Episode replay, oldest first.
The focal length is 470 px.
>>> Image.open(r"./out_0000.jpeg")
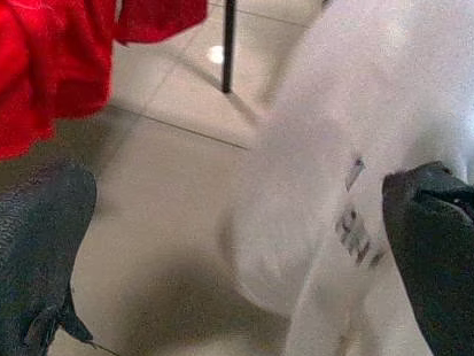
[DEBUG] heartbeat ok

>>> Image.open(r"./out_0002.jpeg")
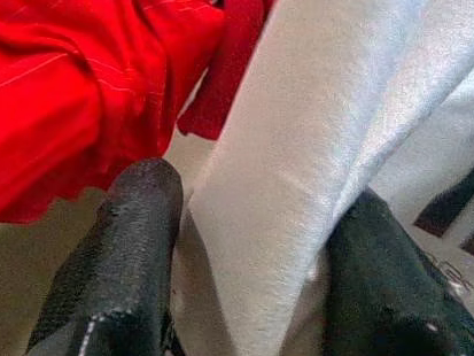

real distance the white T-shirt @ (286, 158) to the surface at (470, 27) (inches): 1.2
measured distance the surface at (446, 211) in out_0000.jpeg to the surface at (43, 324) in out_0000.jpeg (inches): 2.7
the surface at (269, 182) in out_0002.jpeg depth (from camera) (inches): 2.7
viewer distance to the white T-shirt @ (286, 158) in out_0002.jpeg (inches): 2.6
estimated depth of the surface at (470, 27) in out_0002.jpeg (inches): 2.6
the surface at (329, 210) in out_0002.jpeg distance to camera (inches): 2.6
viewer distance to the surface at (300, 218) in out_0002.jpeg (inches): 2.6
